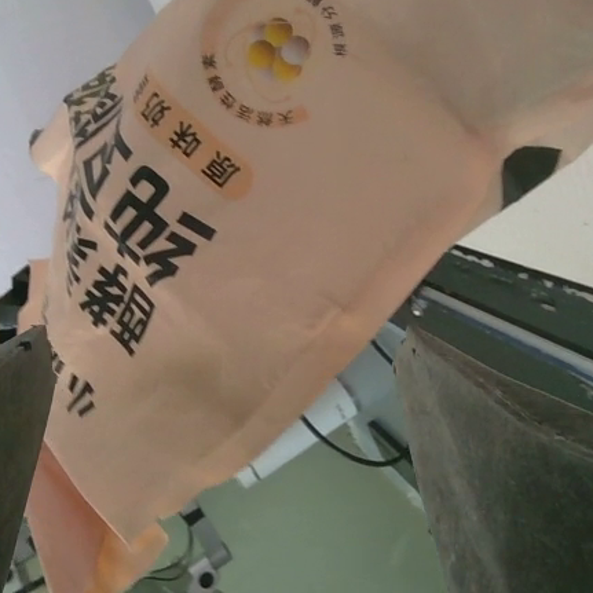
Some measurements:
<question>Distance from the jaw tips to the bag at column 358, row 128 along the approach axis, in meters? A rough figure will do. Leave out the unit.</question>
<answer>0.04</answer>
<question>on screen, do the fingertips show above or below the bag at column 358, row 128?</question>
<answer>below</answer>
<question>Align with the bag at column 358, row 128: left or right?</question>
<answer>right</answer>
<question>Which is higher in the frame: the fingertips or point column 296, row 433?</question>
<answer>the fingertips</answer>
